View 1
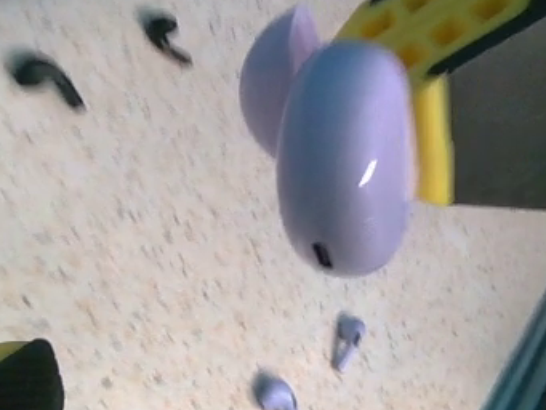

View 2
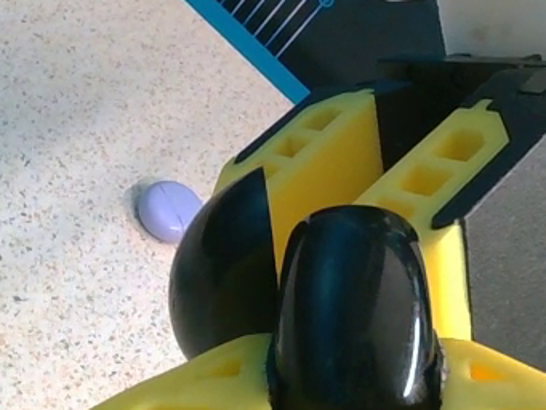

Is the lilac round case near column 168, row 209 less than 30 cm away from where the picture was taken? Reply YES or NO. NO
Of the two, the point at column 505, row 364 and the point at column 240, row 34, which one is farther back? the point at column 240, row 34
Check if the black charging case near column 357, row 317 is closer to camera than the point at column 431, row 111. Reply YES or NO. YES
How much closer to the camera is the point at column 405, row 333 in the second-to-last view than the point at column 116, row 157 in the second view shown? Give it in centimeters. 6.6 cm
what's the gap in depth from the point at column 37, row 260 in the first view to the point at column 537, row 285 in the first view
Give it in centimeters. roughly 29.4 cm
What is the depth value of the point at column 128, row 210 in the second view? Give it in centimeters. roughly 46.2 cm
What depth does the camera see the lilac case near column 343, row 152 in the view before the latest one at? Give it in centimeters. roughly 10.4 cm
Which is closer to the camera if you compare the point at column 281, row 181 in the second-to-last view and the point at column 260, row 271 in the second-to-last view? the point at column 281, row 181 in the second-to-last view
